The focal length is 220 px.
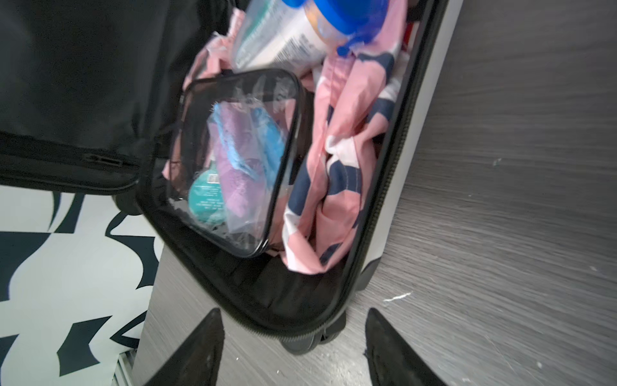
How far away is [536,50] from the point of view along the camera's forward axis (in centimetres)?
15.5

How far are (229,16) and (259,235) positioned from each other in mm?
314

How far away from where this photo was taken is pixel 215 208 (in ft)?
0.68

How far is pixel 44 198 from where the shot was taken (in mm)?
356

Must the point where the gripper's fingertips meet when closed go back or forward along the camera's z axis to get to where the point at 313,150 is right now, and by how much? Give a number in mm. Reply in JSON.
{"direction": "forward", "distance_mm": 42}

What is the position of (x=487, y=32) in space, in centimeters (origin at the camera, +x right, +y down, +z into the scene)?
(15.3, -12.1, 17.3)

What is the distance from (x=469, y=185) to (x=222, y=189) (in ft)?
0.68

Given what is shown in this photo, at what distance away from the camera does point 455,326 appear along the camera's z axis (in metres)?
0.16

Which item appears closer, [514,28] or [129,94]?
[514,28]

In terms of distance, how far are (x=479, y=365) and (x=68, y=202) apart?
57.9cm

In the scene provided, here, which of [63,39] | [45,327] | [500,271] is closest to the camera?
[500,271]

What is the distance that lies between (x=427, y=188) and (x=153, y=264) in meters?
0.56

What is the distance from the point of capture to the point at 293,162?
0.15 m

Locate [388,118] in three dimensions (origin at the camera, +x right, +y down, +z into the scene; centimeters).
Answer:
(4.9, -3.8, 11.5)

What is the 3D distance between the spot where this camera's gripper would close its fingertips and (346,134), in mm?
92

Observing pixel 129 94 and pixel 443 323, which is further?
pixel 129 94

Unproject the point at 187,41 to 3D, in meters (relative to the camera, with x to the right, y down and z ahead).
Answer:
(-0.147, -0.192, 0.291)

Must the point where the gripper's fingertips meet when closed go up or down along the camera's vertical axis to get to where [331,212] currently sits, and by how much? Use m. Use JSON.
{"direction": "up", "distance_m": 0.040}

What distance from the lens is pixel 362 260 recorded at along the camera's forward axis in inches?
4.41

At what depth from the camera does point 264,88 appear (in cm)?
18.3

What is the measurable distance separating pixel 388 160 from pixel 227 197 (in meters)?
0.14

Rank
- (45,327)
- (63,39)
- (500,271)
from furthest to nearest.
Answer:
(45,327) → (63,39) → (500,271)

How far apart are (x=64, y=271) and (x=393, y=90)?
0.57 meters

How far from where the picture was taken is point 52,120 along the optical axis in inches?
10.35

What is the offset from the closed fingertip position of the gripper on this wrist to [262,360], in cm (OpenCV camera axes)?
(-3.9, 13.2, 16.0)

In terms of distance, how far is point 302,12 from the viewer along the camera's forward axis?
0.515 feet

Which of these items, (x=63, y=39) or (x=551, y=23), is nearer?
(x=551, y=23)
